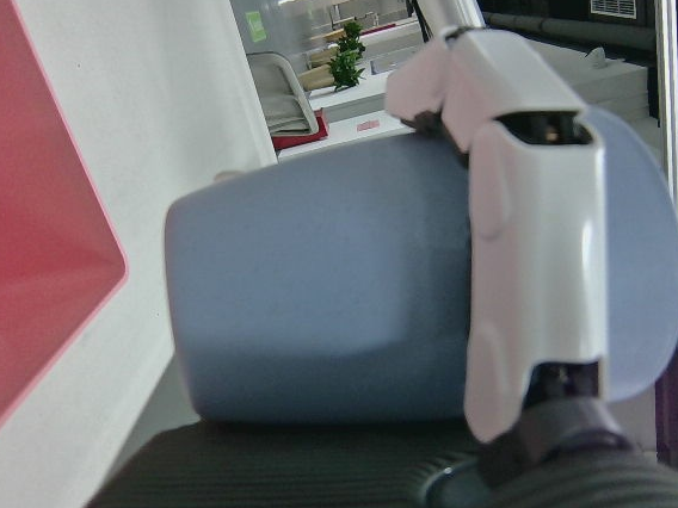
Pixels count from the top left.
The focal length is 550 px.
What is the distance between the camera and the spot at (x=71, y=285)?
Answer:
376 mm
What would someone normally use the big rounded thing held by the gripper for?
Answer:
Probably holding drinks
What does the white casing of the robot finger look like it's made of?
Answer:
It looks like smooth, hard plastic.
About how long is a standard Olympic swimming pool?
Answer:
An Olympic swimming pool is 50 metres long.
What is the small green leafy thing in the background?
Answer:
It's a small plant, possibly an artificial one.
What's the depth to the cup at (x=331, y=310)?
Answer:
117 mm
